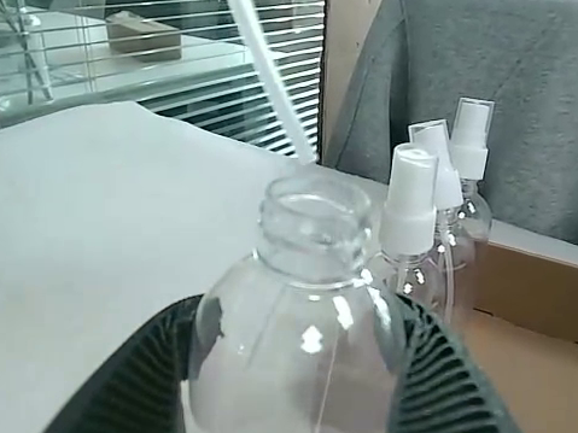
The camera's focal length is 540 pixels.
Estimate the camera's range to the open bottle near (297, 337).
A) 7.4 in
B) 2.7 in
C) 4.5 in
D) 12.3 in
C) 4.5 in
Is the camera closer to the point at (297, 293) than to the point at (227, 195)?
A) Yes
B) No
A) Yes
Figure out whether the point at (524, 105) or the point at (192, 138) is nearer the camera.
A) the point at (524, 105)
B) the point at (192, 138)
A) the point at (524, 105)
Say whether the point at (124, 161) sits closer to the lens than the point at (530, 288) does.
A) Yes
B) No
B) No
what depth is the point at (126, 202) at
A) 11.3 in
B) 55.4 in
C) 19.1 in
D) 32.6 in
C) 19.1 in
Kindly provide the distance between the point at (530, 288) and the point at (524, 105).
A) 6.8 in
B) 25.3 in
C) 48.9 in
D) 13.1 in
A) 6.8 in
